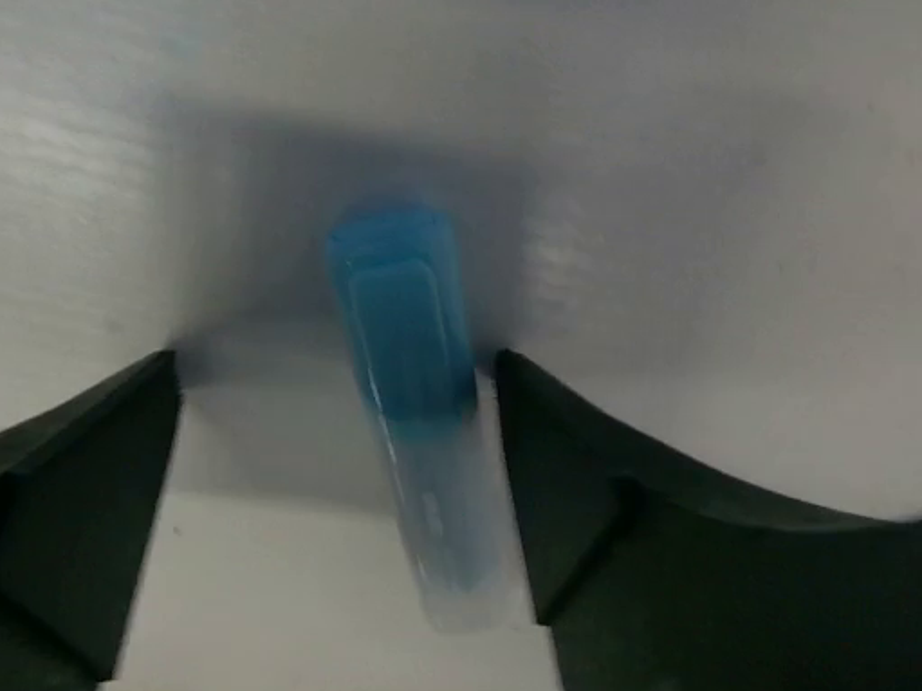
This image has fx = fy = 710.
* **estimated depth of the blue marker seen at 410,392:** 13 cm
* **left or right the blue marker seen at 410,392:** right
